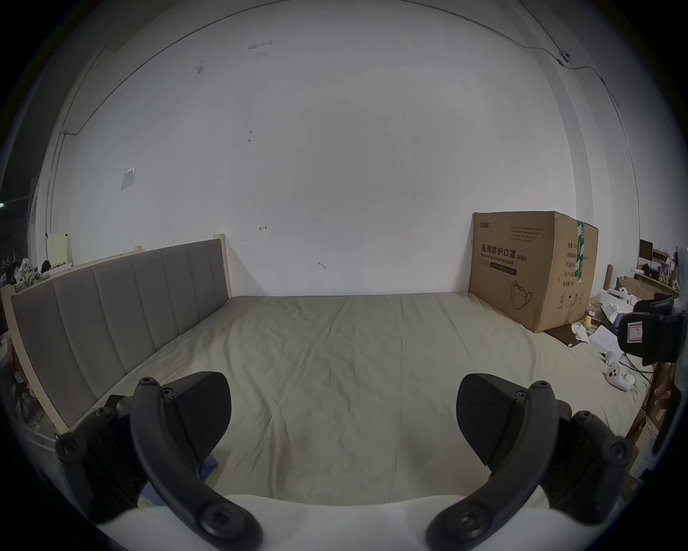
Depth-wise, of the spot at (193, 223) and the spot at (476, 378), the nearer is the spot at (476, 378).
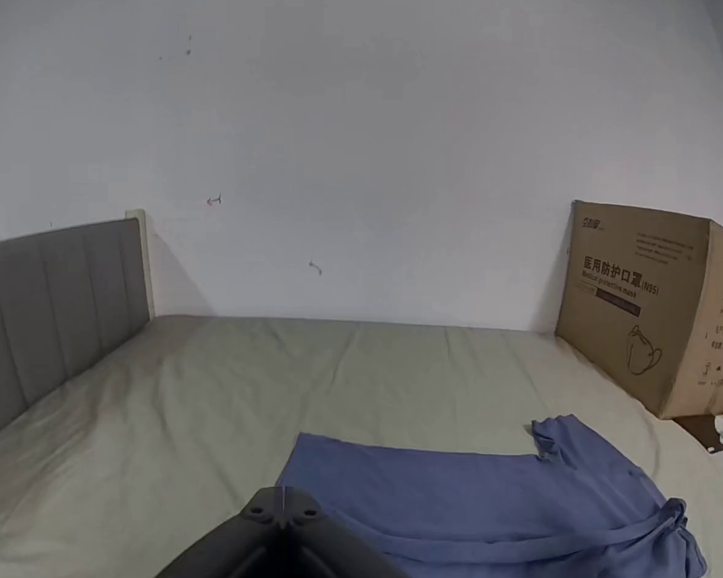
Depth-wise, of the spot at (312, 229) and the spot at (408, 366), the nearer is the spot at (408, 366).
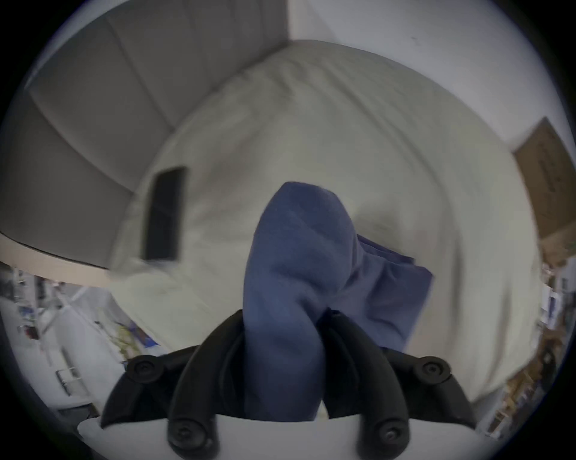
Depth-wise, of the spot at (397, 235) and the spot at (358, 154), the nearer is the spot at (397, 235).
